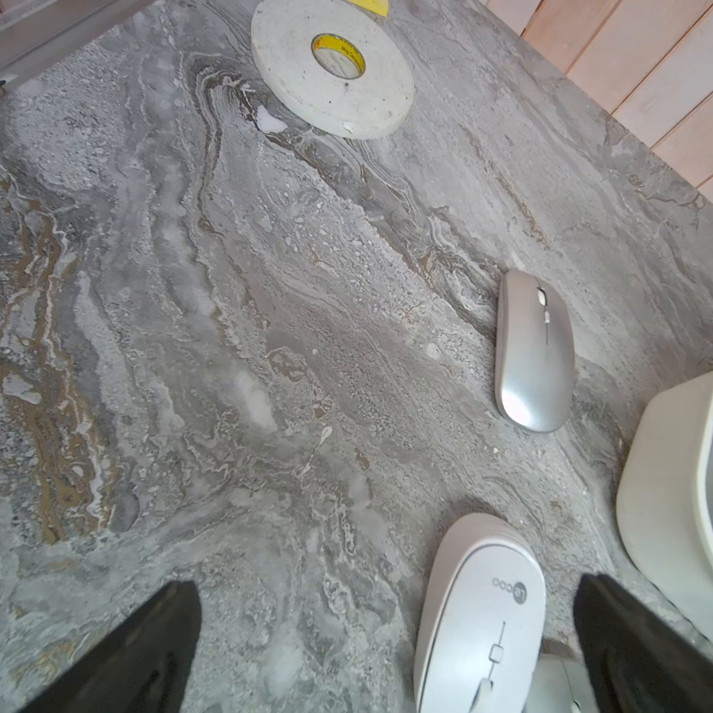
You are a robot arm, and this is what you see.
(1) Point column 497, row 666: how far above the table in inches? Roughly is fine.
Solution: 1 in.
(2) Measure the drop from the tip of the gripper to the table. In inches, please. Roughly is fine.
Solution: 4 in.
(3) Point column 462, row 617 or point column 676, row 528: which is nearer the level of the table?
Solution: Point column 462, row 617.
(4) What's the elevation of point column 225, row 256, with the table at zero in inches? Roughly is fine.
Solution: 0 in.
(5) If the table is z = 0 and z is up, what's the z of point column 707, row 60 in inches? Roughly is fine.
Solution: 3 in.
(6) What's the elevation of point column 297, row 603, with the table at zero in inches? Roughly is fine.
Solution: 0 in.
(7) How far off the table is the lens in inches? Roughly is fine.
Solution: 8 in.
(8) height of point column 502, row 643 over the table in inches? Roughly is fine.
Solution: 1 in.
